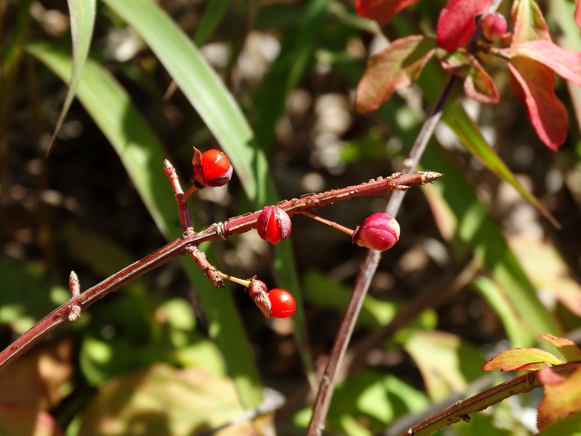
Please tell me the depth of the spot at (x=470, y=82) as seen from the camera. That's 156 mm.
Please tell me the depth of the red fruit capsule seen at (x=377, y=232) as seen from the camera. That's 117 mm.
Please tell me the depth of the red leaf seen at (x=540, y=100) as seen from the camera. That's 155 mm.
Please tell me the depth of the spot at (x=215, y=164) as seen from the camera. That's 121 mm.
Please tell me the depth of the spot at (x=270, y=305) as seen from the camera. That's 115 mm.
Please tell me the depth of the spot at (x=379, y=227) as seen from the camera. That's 117 mm.
